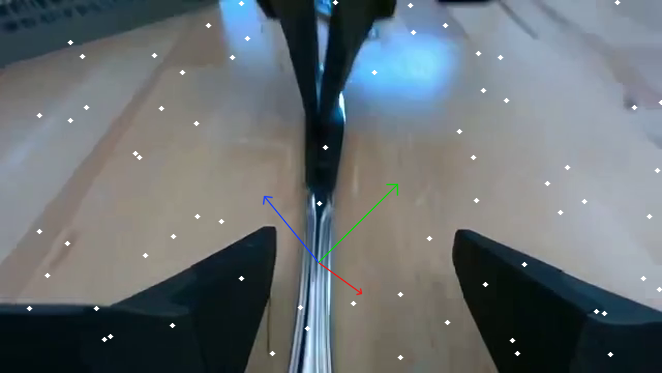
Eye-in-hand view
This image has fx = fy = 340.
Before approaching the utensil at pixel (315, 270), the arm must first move 1.7 cm to the left and 1.3 cm down.
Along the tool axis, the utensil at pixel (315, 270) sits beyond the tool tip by 0.7 cm.
